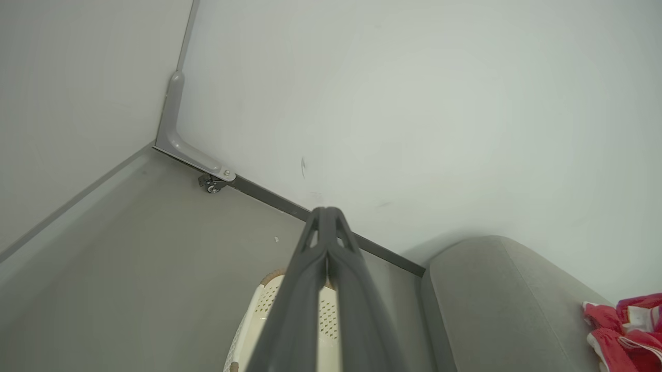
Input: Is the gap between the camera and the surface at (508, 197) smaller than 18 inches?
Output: no
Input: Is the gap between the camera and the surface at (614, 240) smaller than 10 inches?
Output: no
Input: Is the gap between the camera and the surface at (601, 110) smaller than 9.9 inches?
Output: no
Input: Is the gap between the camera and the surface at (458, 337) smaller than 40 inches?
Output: yes
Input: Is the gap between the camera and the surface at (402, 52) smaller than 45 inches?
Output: yes
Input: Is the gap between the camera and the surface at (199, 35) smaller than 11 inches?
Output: no
